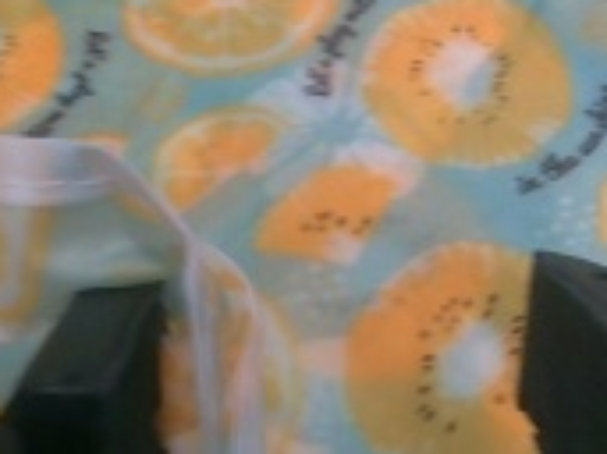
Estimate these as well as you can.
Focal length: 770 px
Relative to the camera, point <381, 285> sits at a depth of 15.1 cm.
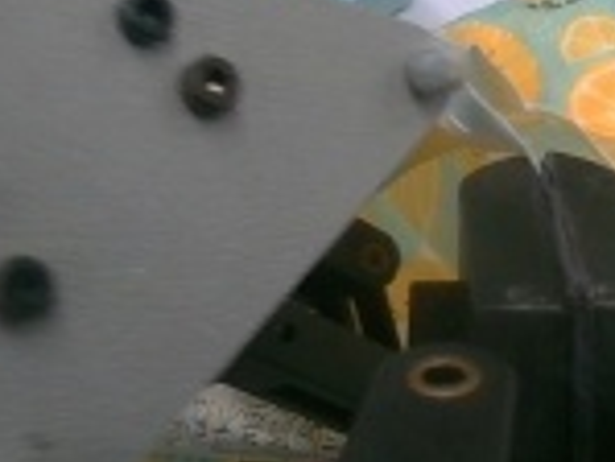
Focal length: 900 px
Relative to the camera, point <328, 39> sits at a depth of 6.7 cm.
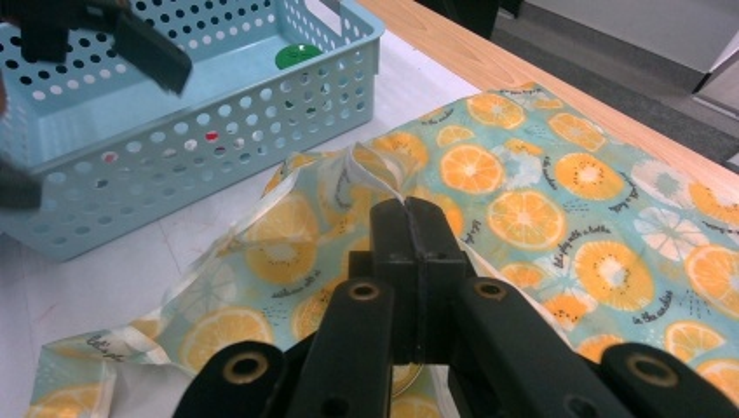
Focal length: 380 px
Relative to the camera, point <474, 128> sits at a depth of 31.4 cm.
